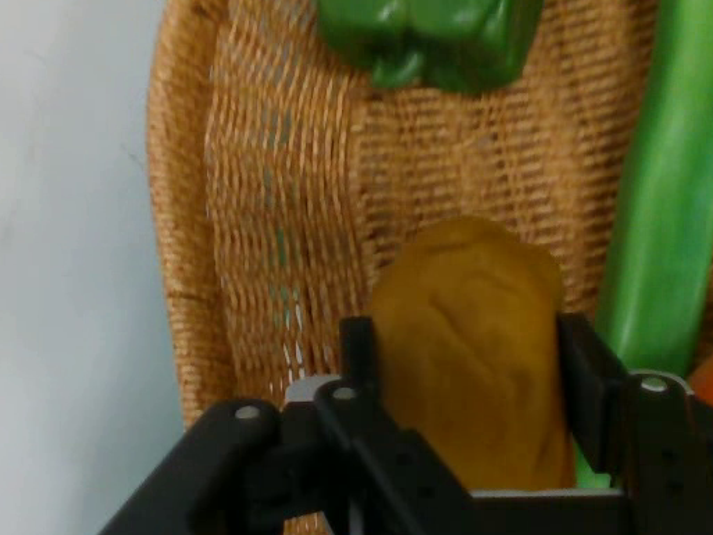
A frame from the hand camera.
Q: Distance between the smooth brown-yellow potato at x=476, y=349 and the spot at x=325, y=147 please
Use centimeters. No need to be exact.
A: 16 cm
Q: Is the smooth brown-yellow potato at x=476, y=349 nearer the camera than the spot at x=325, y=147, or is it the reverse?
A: the smooth brown-yellow potato at x=476, y=349
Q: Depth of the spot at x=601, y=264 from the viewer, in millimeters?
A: 284 mm
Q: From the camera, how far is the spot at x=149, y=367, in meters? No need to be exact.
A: 0.49 m
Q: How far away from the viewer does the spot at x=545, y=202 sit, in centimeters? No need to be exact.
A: 29 cm
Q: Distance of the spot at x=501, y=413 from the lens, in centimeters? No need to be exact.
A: 17 cm
